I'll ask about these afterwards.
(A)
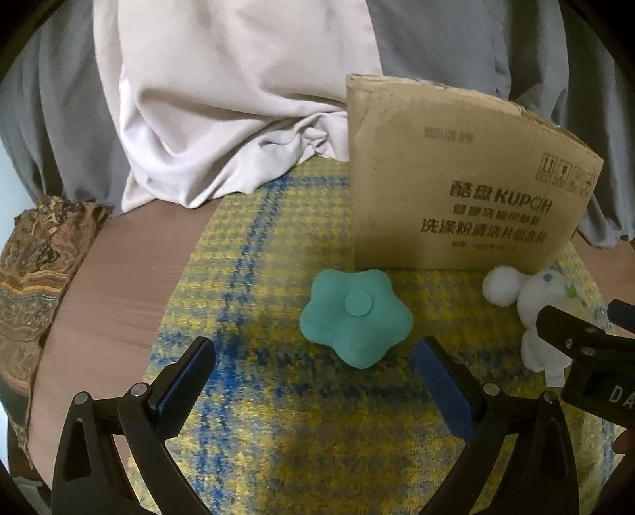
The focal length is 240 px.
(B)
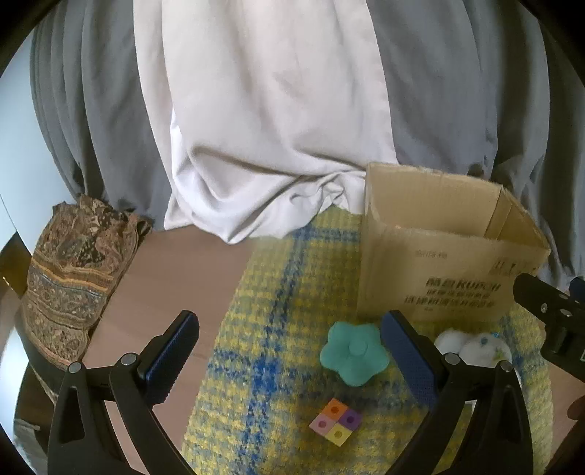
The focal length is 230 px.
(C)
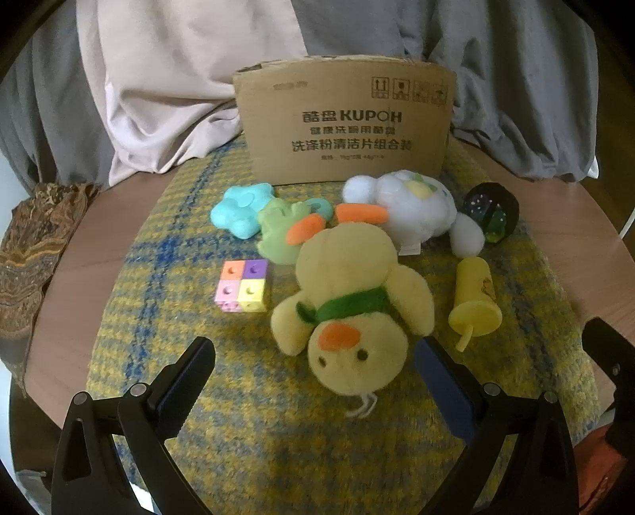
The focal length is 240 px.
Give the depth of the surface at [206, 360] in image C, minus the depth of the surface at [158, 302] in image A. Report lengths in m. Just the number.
-0.124
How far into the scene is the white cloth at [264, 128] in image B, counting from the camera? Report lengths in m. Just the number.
0.312
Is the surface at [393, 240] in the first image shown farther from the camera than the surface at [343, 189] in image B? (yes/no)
no
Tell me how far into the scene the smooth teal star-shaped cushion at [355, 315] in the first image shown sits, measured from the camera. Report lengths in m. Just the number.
0.161
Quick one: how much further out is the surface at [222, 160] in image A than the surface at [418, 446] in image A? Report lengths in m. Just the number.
0.203
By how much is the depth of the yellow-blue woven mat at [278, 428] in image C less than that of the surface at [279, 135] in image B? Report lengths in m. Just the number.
0.222
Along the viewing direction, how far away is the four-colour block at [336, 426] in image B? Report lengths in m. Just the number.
0.163
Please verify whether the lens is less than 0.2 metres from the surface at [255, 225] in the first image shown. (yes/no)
no
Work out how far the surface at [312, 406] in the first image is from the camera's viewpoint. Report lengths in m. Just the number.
0.142
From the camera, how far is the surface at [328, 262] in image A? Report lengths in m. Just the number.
0.226
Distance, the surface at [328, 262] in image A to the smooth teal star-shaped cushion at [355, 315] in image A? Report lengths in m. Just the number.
0.076
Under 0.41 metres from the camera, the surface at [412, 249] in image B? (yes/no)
yes
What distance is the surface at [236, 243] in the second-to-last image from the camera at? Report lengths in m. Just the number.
0.427
